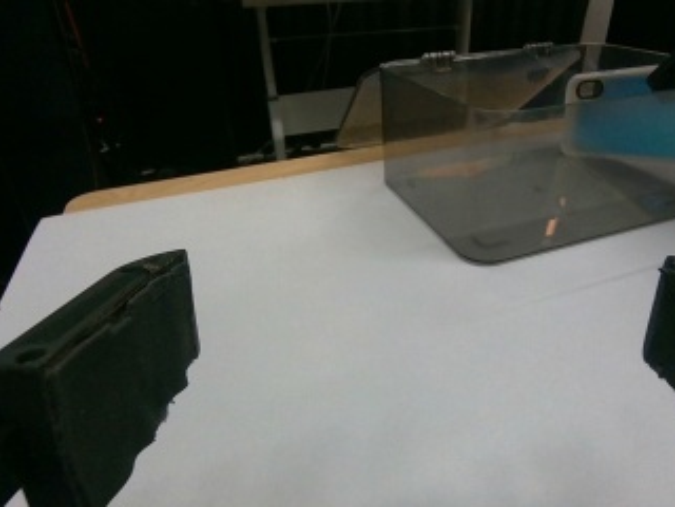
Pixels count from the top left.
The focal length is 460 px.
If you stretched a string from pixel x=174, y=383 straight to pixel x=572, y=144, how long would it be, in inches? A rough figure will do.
around 10in

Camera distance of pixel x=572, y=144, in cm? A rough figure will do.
around 26cm

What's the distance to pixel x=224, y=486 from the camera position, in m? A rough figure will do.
around 0.18m

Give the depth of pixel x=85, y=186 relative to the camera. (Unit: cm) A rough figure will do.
around 135cm

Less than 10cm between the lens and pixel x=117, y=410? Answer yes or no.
yes

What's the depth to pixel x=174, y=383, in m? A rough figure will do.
around 0.08m

